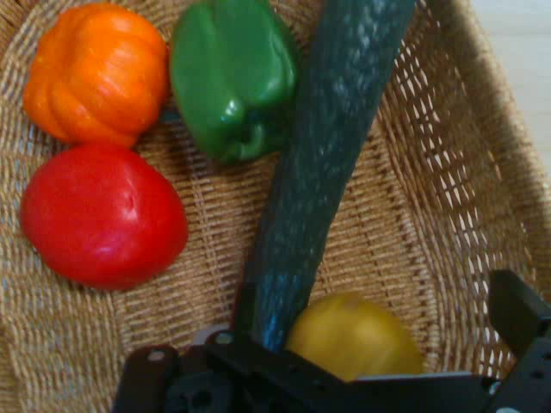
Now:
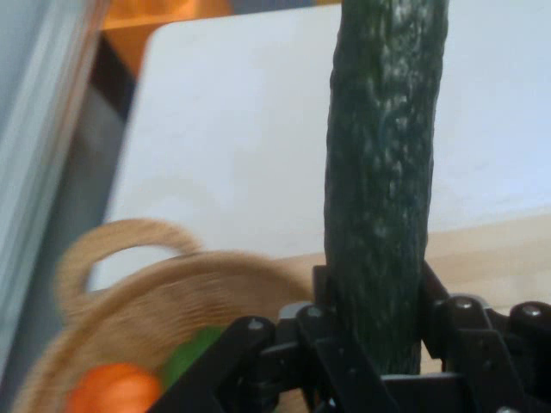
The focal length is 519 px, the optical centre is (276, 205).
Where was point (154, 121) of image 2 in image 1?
out of view
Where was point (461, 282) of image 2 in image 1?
out of view
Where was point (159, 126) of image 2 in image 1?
out of view
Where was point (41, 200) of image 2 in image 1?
out of view
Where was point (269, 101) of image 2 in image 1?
out of view
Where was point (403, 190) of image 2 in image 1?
moved
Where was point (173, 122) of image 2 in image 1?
out of view
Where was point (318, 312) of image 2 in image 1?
on the gripper
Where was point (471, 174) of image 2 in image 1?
out of view
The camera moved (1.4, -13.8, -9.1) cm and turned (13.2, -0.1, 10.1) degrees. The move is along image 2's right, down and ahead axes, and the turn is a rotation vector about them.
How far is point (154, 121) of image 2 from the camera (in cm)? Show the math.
In image 1: out of view, so can't triangulate
Depth ~ 55.0 cm
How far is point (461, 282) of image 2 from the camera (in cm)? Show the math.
In image 1: out of view, so can't triangulate
Depth ~ 41.9 cm
